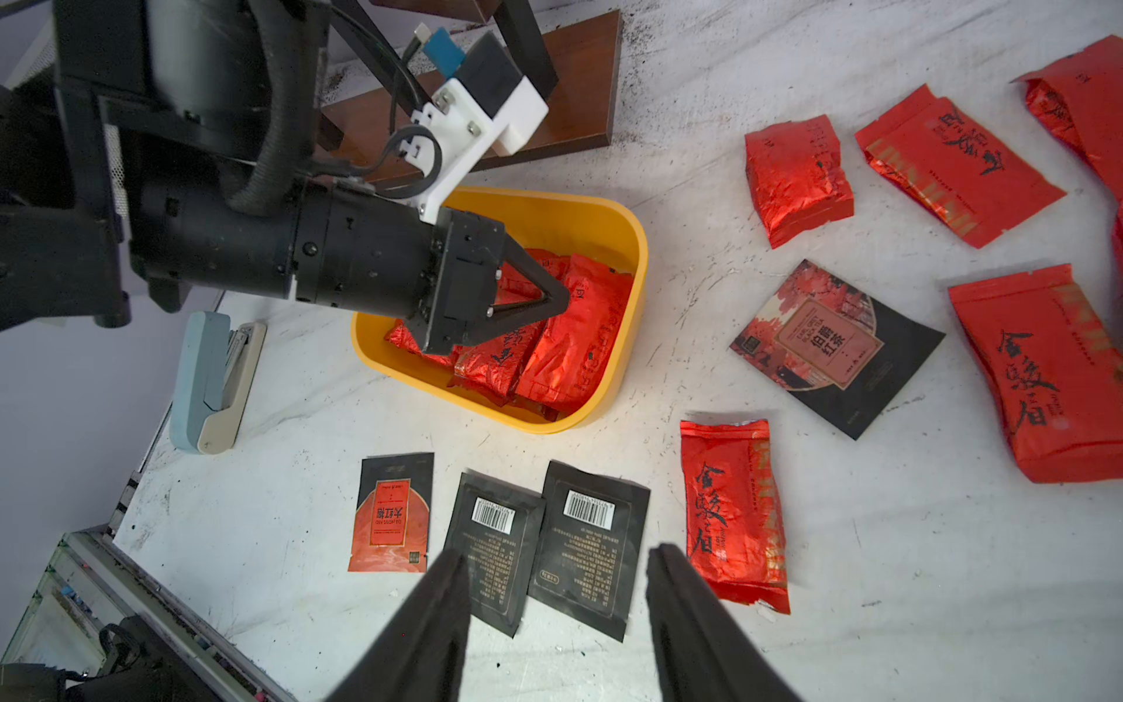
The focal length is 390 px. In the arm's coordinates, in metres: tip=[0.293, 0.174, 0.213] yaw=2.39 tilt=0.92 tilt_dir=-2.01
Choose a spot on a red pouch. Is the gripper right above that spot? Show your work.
Red pouch: pixel (926, 144)
Where the gripper would land: (667, 537)
Gap right in the image: about 0.195 m
Gap up in the image: about 0.228 m
Image right, in the arm's axes = (cos(yaw), sin(yaw)) = (cos(2.39), sin(2.39)) = (-0.731, 0.683)
Image up, in the arm's axes = (-sin(yaw), cos(yaw)) = (-0.683, -0.731)
Move = gap right * image right + gap up * image up = 0.195 * (-0.731, 0.683) + 0.228 * (-0.683, -0.731) = (-0.298, -0.033) m
Target = tip + move = (0.293, 0.174) + (-0.298, -0.033) = (-0.005, 0.141) m
Length of the move = sqrt((-0.298)^2 + (-0.033)^2) = 0.300 m
Lined up (within 0.02 m)? 0.300 >= 0.02, so no
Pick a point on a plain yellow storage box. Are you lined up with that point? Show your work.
Plain yellow storage box: pixel (590, 227)
Where the gripper would land: (667, 537)
Gap right in the image: about -0.033 m
Gap up in the image: about 0.211 m
Image right, in the arm's axes = (cos(yaw), sin(yaw)) = (cos(2.39), sin(2.39)) = (-0.731, 0.683)
Image up, in the arm's axes = (-sin(yaw), cos(yaw)) = (-0.683, -0.731)
Move = gap right * image right + gap up * image up = -0.033 * (-0.731, 0.683) + 0.211 * (-0.683, -0.731) = (-0.120, -0.177) m
Target = tip + move = (0.293, 0.174) + (-0.120, -0.177) = (0.173, -0.003) m
Length of the move = sqrt((-0.120)^2 + (-0.177)^2) = 0.214 m
Lined up (within 0.02 m)? 0.214 >= 0.02, so no
